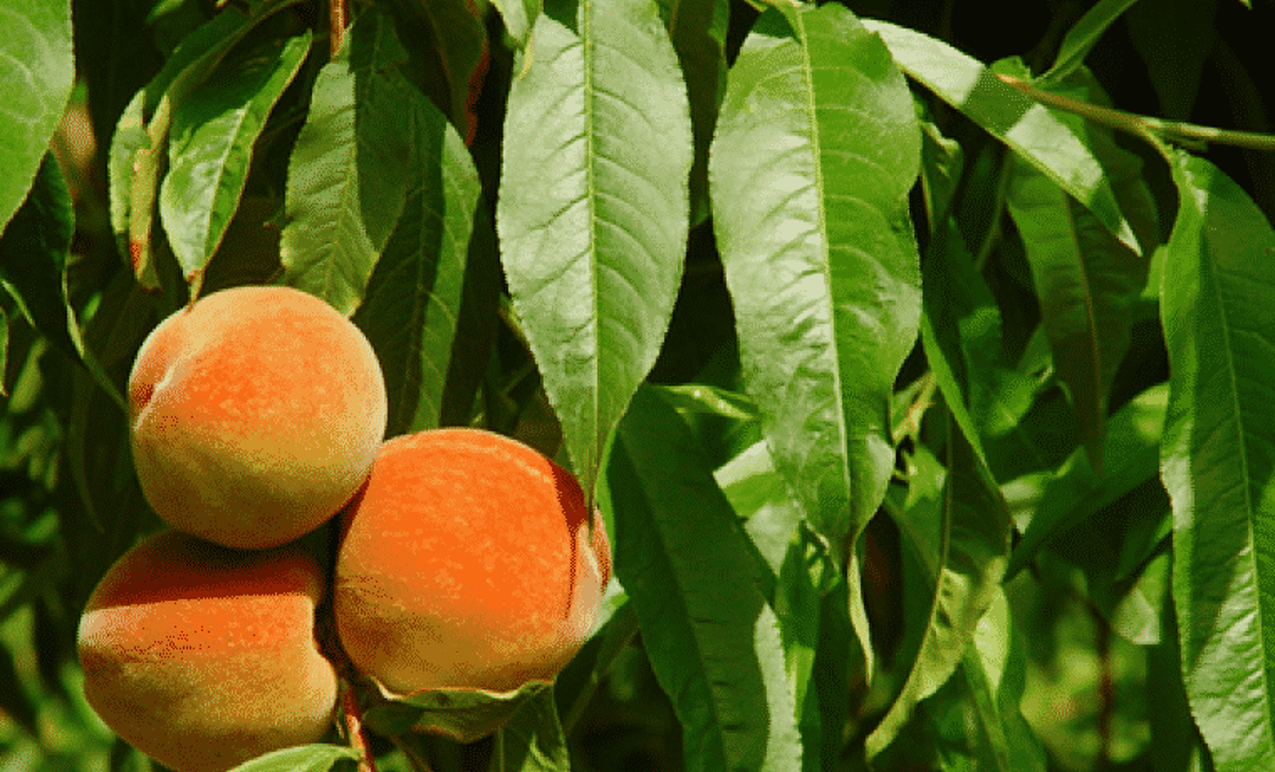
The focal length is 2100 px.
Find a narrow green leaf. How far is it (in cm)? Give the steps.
Position in the image: (1081, 277)
Edges: (1061, 86), (1101, 469)
Apparent size = sqrt((1101 - 1061)**2 + (469 - 86)**2) = 385 px
Actual size ~ 11.7 cm
Distance from the camera = focal length * actual size / apparent size = 2100 * 11.7 / 385 = 63.8 cm
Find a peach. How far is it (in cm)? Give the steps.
Position in the image: (467, 566)
Edges: (339, 626), (584, 505)
Apparent size = sqrt((584 - 339)**2 + (626 - 505)**2) = 273 px
Actual size ~ 6.9 cm
Distance from the camera = focal length * actual size / apparent size = 2100 * 6.9 / 273 = 53.1 cm
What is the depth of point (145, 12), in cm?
77.7
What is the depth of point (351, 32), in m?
0.575
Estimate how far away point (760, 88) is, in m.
0.551
